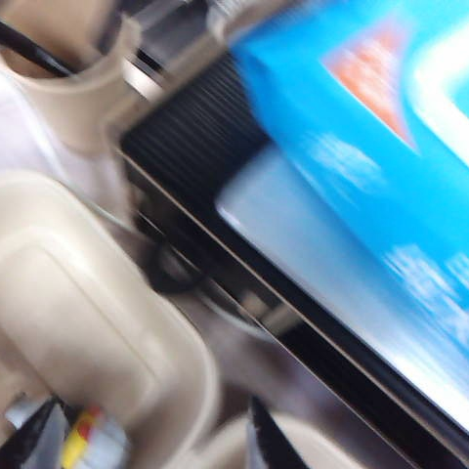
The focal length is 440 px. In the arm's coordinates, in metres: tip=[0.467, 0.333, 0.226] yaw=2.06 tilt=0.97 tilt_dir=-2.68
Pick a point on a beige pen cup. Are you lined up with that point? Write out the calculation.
Beige pen cup: pixel (74, 105)
Going straight down, the gripper lands at: (170, 420)
Gap right in the picture ≈ -0.059 m
Gap up in the picture ≈ 0.159 m
Picture right, in the arm's axes = (cos(yaw), sin(yaw)) = (cos(2.06), sin(2.06)) = (-0.470, 0.883)
Picture up, in the arm's axes = (-sin(yaw), cos(yaw)) = (-0.883, -0.470)
Move = gap right × picture right + gap up × picture up = -0.059 × (-0.470, 0.883) + 0.159 × (-0.883, -0.470) = (-0.113, -0.127) m
Target = tip + move = (0.467, 0.333) + (-0.113, -0.127) = (0.354, 0.206) m
Distance to move = √((-0.113)² + (-0.127)²) = 0.170 m
Lined up (within 0.02 m)? 0.170 ≥ 0.02, so no
